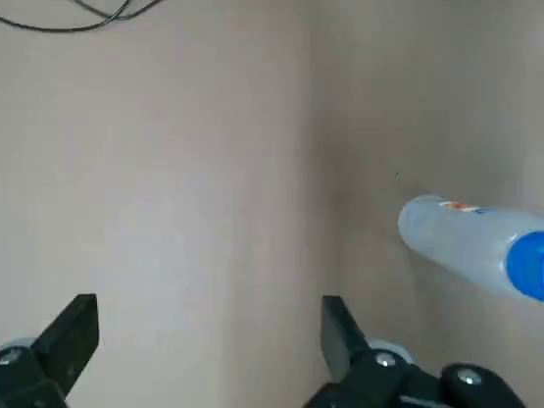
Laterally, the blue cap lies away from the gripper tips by 0.28 metres right.
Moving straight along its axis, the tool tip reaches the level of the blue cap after 0.19 metres.
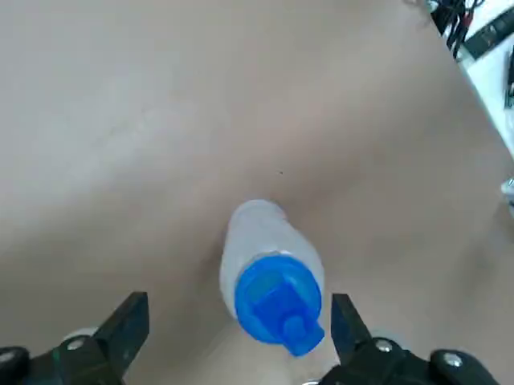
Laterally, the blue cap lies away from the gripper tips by 0.02 metres right.
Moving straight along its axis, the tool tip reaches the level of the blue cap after 0.06 metres.
